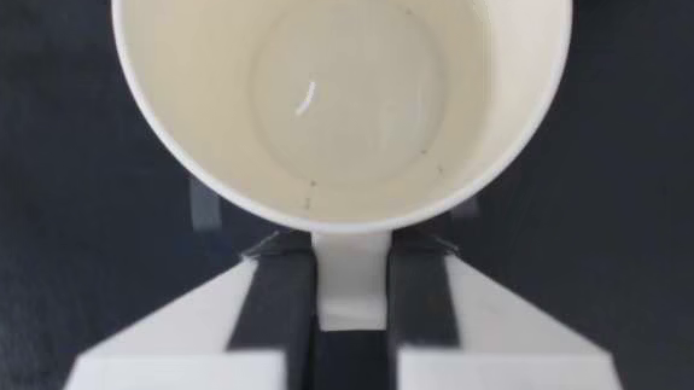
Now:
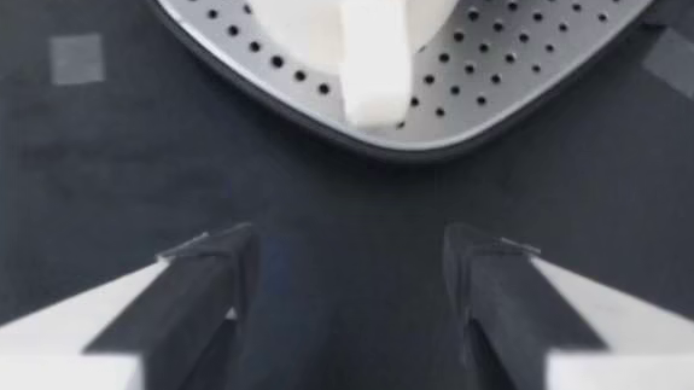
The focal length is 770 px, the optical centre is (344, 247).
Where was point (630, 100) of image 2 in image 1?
[649, 5]
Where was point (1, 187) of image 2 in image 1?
out of view
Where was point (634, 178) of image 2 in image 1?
[651, 89]
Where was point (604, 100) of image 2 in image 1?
[620, 5]
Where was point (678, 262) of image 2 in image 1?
out of view
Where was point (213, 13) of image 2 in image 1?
out of view
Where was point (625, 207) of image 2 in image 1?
[640, 120]
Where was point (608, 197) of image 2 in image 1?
[622, 110]
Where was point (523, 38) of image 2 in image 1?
out of view
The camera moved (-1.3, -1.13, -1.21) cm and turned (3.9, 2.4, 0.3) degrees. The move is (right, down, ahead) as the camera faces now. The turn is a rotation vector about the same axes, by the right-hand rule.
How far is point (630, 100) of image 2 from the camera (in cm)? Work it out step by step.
Same point in image 1: (649, 5)
Lens distortion: small
Corrected for the turn = (649, 5) rotated by (-3.9, -2.4, -0.3) degrees = (606, 63)
Parallax in y = 63 - 100 = -37 px
Pixels from centre = 63 - 247 = -184 px
Depth = (focal length × move down - pixels from centre × move ahead) / parallax = (770 × (-1.13) - (-184) × (-1.21)) / (-37) = (-870.1 - 222.64) / (-37) = -1092.74 / (-37) = 29.5 cm
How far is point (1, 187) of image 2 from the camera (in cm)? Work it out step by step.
Same point in image 1: out of view, so can't triangulate
Depth ≈ 28.6 cm
